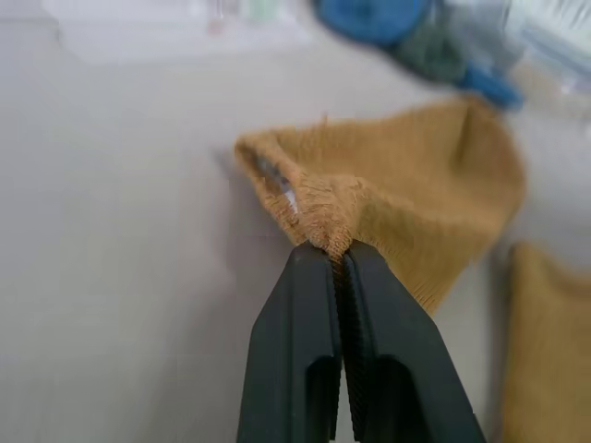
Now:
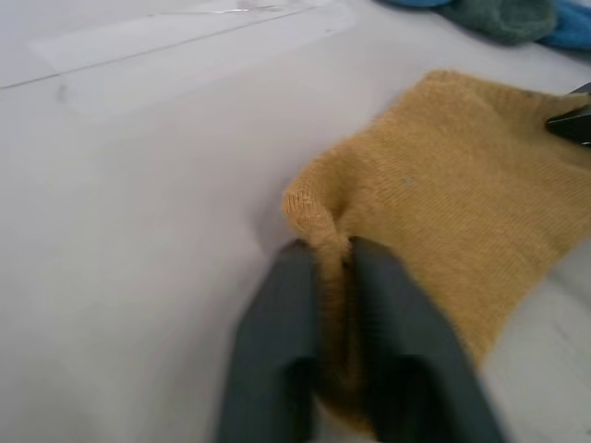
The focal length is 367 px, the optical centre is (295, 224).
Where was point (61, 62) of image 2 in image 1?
[56, 13]
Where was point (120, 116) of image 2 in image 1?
[112, 66]
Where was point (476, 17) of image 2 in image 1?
[408, 57]
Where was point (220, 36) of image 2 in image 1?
[200, 27]
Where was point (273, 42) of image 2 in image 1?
[245, 41]
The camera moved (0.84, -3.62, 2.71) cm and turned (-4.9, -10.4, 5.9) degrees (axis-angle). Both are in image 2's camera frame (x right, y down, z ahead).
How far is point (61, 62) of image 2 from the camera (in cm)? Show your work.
In image 1: (56, 13)
Lens distortion: small
Without the rotation = (56, 13) rotated by (4.9, 10.4, -5.9) degrees = (113, 15)
Disparity in x = 113 - 61 = 52 px
Pixels from centre = 113 - 295 = -182 px
Depth = (focal length × move right - pixels from centre × move ahead) / disparity = (367 × 0.84 - (-182) × 2.71) / 52 = (308.28 - (-493.22)) / 52 = 801.5 / 52 = 15.4 cm
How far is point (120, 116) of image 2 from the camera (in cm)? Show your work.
In image 1: (112, 66)
Lens distortion: small
Without the rotation = (112, 66) rotated by (4.9, 10.4, -5.9) degrees = (168, 57)
Disparity in y = 57 - 116 = -59 px
Pixels from centre = 57 - 224 = -167 px
Depth = (focal length × move down - pixels from centre × move ahead) / disparity = (367 × (-3.62) - (-167) × 2.71) / (-59) = (-1328.54 - (-452.57)) / (-59) = -875.97 / (-59) = 14.8 cm
